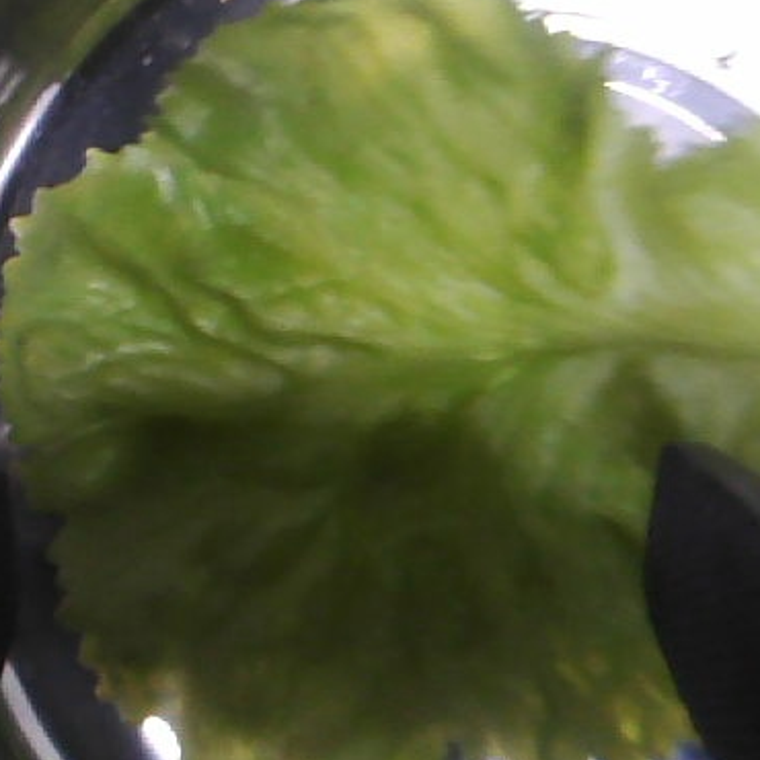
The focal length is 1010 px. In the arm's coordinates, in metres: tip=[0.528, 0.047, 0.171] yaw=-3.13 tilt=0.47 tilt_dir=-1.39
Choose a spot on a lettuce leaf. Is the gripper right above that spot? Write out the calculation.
Lettuce leaf: pixel (370, 415)
Where the gripper would land: (330, 517)
Offset right in the image ~ 0.005 m
Offset up in the image ~ 0.013 m
Image right, in the arm's axes = (cos(yaw), sin(yaw)) = (cos(-3.13), sin(-3.13)) = (-1.000, -0.012)
Image up, in the arm's axes = (-sin(yaw), cos(yaw)) = (0.012, -1.000)
Move = offset right * image right + offset up * image up = 0.005 * (-1.000, -0.012) + 0.013 * (0.012, -1.000) = (-0.005, -0.013) m
New position = tip + move = (0.528, 0.047) + (-0.005, -0.013) = (0.523, 0.034) m
Length of the move = sqrt((-0.005)**2 + (-0.013)**2) = 0.014 m
Lined up (within 0.02 m)? 0.014 < 0.02, so yes
